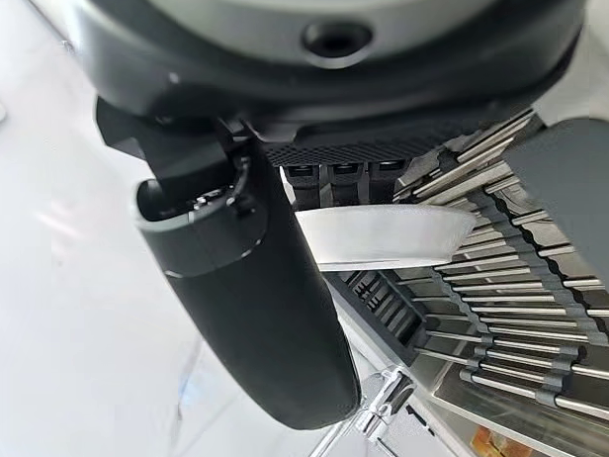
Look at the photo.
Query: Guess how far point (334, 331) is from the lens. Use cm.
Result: 7.2 centimetres
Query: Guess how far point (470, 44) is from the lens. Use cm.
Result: 4.4 centimetres
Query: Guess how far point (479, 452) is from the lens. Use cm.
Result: 43.5 centimetres
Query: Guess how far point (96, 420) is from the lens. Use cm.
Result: 39.9 centimetres
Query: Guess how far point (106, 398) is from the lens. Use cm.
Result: 40.8 centimetres
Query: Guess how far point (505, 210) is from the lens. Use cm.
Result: 21.4 centimetres
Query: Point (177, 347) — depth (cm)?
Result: 44.5 centimetres
